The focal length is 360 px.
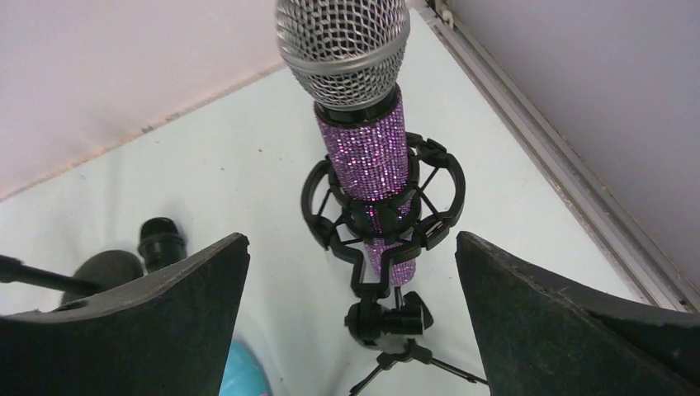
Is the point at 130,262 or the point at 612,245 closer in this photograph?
the point at 612,245

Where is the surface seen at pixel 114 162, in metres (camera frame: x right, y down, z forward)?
(-0.376, -0.058, 0.554)

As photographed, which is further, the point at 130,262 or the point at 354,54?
the point at 130,262

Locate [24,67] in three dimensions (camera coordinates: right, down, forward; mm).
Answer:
(-431, -174, 462)

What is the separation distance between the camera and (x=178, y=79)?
0.544 m

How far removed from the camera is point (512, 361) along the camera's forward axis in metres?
0.099

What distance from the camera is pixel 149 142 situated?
0.553 metres

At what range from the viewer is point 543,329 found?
0.083 m

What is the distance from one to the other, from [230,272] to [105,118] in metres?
0.573

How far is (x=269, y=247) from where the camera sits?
41.3 cm

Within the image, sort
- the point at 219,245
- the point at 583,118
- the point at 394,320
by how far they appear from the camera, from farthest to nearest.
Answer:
the point at 583,118 → the point at 394,320 → the point at 219,245

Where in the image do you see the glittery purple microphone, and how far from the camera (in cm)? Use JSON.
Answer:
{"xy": [367, 157], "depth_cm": 16.7}

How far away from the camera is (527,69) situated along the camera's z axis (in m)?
0.423

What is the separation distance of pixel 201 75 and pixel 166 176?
0.169m

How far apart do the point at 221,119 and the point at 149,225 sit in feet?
0.644

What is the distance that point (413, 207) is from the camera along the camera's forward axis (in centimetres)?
20.3

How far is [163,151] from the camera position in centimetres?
53.6

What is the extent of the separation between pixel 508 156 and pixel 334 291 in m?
0.238
